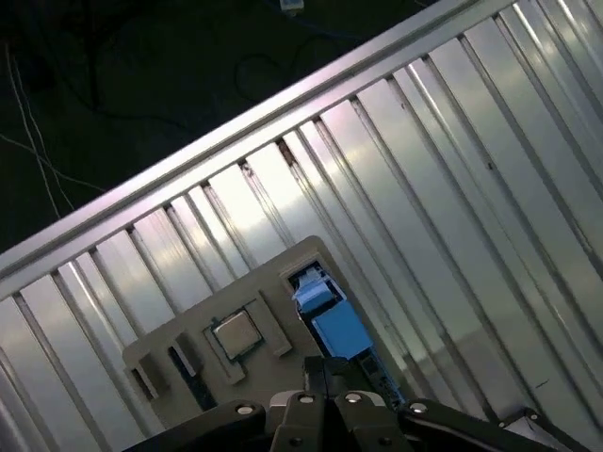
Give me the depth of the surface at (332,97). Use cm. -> 35.0
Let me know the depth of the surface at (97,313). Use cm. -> 34.1
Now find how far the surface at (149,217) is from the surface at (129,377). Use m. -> 0.140
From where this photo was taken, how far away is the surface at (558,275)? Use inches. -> 13.9
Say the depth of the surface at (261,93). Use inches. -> 46.5
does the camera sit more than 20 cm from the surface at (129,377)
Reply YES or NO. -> YES.
